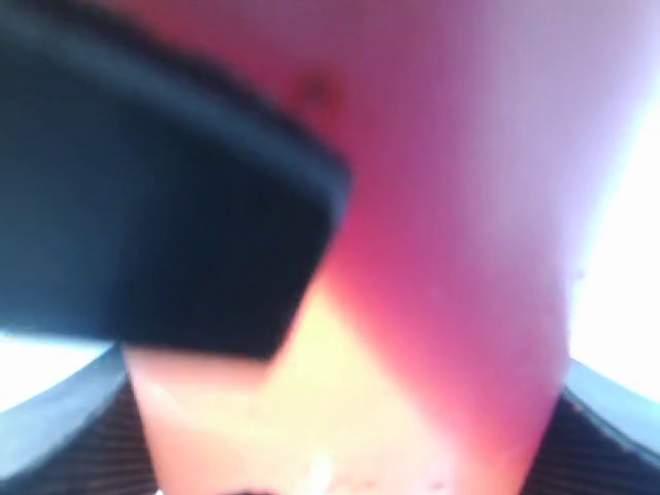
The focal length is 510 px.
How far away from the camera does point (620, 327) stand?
40.3 cm

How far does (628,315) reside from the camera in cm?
40.2

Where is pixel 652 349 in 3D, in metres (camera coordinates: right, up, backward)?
(0.250, -0.096, -0.397)

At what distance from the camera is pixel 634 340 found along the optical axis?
400mm

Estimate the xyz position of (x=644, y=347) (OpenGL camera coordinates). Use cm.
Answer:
(24.5, -9.5, -39.8)

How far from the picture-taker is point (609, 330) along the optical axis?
1.325 ft

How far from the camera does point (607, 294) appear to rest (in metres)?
0.407

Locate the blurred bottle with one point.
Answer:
[444, 206]

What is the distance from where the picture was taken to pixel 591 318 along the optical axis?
407 mm

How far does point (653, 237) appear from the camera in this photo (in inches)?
15.88

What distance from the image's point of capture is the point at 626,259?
0.406 metres
